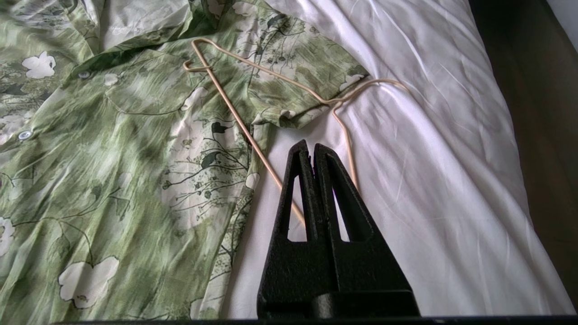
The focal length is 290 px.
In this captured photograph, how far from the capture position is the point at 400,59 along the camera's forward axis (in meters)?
0.43

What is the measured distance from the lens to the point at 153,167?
0.29m

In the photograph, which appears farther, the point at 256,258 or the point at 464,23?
the point at 464,23

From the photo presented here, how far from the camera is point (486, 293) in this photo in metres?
0.24

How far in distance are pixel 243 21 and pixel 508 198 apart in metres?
0.41

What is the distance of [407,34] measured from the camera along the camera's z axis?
1.518ft

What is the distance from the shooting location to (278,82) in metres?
0.38

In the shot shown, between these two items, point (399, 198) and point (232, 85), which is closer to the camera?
point (399, 198)

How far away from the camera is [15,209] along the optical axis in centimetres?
26.3

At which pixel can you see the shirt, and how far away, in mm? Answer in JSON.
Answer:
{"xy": [113, 149], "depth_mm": 312}

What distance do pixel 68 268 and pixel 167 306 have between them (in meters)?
0.09

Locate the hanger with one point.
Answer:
(239, 119)

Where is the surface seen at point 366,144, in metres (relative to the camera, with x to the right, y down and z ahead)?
(0.089, -0.022, 0.338)

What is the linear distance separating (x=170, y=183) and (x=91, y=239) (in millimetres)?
81

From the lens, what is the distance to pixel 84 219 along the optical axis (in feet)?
0.88

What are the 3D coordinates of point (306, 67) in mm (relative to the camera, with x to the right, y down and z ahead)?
(23, -132, 397)

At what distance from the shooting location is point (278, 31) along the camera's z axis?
0.42 m

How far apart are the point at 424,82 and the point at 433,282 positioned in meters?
0.28

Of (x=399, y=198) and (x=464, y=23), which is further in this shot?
(x=464, y=23)
